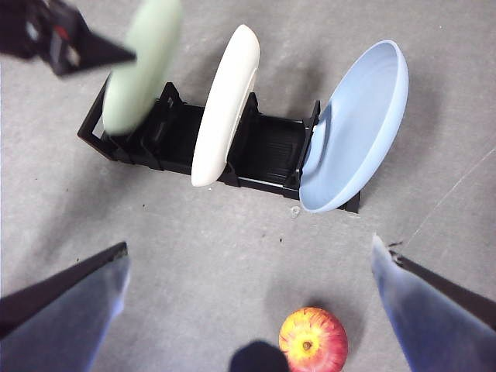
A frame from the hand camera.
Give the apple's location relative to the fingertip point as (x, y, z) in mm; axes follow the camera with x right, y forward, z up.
58, 216, -124
